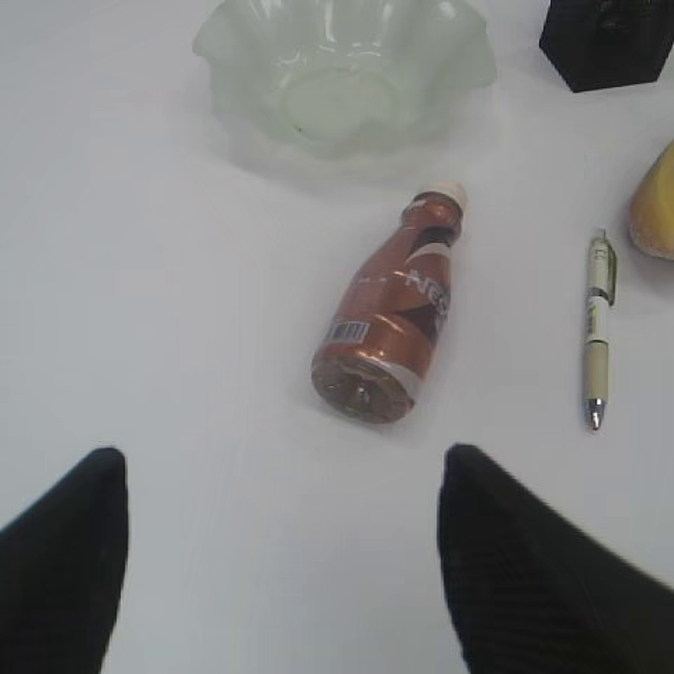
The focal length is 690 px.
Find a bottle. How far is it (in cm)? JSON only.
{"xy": [374, 354], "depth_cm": 34.2}
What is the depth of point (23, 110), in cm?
56.7
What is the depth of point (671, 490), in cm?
35.3
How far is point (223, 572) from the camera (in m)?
0.34
